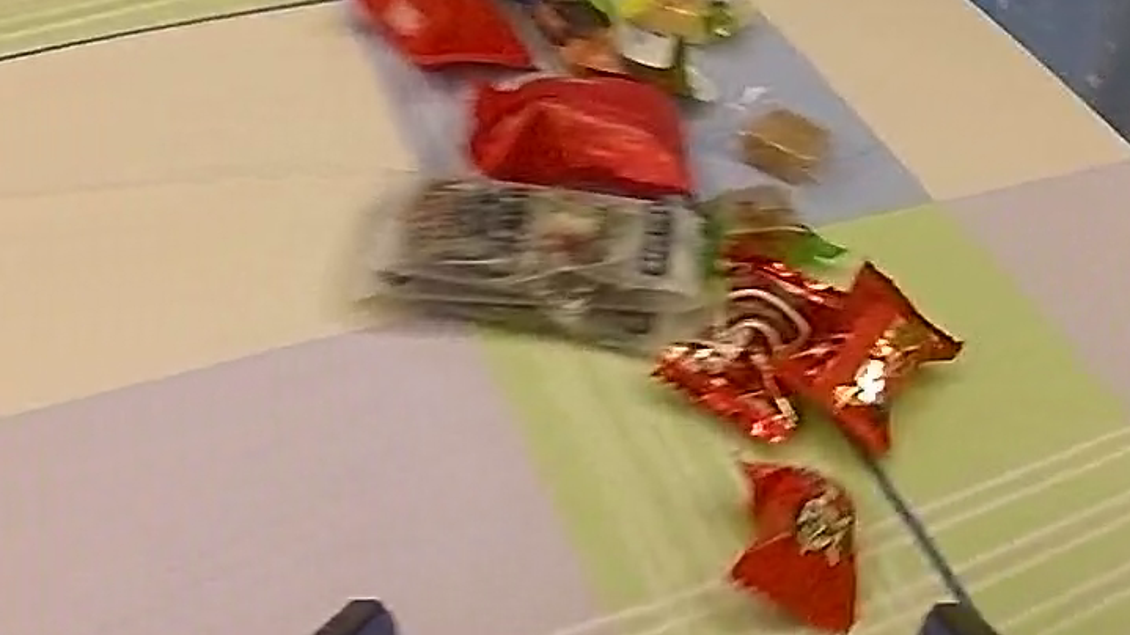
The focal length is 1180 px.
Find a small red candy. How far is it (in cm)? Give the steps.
Position in the image: (803, 566)
Edges: (790, 616), (806, 471)
Apparent span = sqrt((806 - 790)^2 + (616 - 471)^2) = 146 px
Actual span: about 3.0 cm
Distance = focal length * actual span / apparent span = 1180 * 3.0 / 146 = 24.2 cm
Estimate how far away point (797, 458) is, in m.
0.268
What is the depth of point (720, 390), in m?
0.270
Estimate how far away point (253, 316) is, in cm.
28.1
